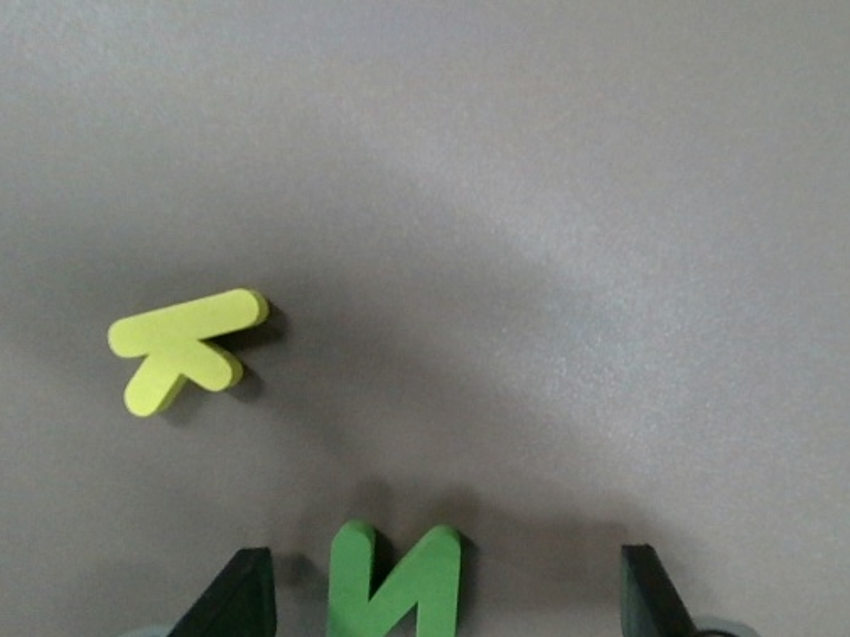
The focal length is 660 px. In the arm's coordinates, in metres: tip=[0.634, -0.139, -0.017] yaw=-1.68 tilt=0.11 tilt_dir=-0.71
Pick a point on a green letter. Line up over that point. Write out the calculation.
Green letter: at (425, 577)
Where the gripper would land: (448, 563)
Error right in the picture ~ -0.006 m
Error up in the picture ~ 0.004 m
Picture right, in the arm's axes = (cos(yaw), sin(yaw)) = (cos(-1.68), sin(-1.68)) = (-0.109, -0.994)
Picture up, in the arm's axes = (-sin(yaw), cos(yaw)) = (0.994, -0.109)
Move = error right * picture right + error up * picture up = -0.006 * (-0.109, -0.994) + 0.004 * (0.994, -0.109) = (0.005, 0.006) m
Target = tip + move = (0.634, -0.139) + (0.005, 0.006) = (0.639, -0.133) m
Distance to move = sqrt(0.005**2 + 0.006**2) = 0.008 m
Already lined up (within 0.02 m)? 0.008 < 0.02, so yes
